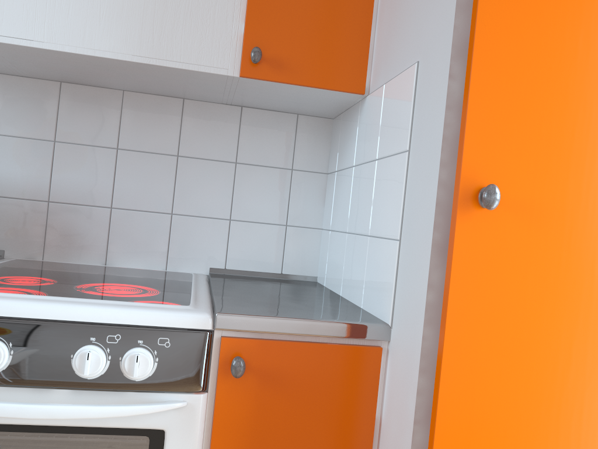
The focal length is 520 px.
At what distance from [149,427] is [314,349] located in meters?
0.35

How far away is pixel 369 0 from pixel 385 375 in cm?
96

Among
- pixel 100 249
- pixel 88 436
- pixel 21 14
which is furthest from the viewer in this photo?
pixel 100 249

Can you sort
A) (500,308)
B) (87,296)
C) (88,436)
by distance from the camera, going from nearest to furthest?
(500,308)
(88,436)
(87,296)

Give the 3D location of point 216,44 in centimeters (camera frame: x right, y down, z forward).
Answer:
(-17, -45, 133)

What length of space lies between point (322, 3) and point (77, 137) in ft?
2.75

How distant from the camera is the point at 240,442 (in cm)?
103

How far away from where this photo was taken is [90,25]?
4.19 feet

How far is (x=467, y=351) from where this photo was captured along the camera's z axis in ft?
2.71

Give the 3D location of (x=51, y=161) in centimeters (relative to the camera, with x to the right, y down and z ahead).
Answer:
(-72, -18, 159)

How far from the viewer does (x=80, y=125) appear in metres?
1.61

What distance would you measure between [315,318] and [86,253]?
88cm

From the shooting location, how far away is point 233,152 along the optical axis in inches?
66.3

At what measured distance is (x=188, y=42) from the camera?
132 centimetres

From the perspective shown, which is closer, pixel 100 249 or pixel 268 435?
pixel 268 435

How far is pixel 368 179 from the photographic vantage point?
1.30 metres

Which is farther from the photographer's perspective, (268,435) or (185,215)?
(185,215)

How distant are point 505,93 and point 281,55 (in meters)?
0.67

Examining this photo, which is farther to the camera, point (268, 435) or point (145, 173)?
point (145, 173)

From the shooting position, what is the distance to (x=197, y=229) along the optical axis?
167cm

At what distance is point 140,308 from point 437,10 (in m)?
0.82

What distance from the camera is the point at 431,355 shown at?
94 cm

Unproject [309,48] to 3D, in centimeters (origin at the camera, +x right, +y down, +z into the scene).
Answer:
(7, -44, 135)
